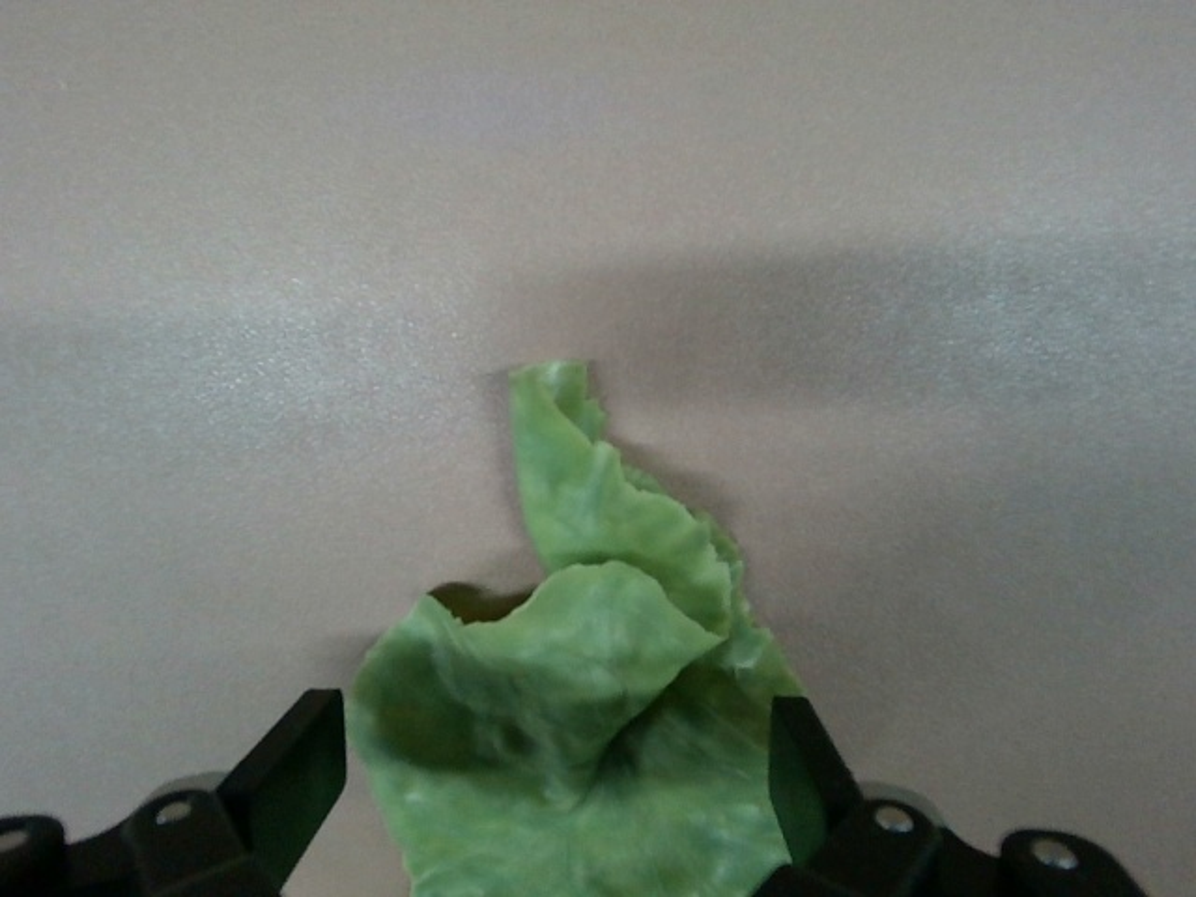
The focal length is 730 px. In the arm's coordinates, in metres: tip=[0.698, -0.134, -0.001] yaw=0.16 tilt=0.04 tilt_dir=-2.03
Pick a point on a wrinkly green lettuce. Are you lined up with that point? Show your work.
Wrinkly green lettuce: at (570, 746)
Going straight down, the gripper lands at: (558, 730)
Error right in the image ≈ 0.003 m
Error up in the image ≈ 0.001 m
Image right, in the arm's axes = (cos(yaw), sin(yaw)) = (cos(0.16), sin(0.16)) = (0.987, 0.159)
Image up, in the arm's axes = (-sin(yaw), cos(yaw)) = (-0.159, 0.987)
Move = error right × image right + error up × image up = 0.003 × (0.987, 0.159) + 0.001 × (-0.159, 0.987) = (0.003, 0.001) m
Goal = tip + move = (0.698, -0.134) + (0.003, 0.001) = (0.701, -0.133) m
Distance to move = √(0.003² + 0.001²) = 0.003 m
Lined up (within 0.02 m)? 0.003 < 0.02, so yes
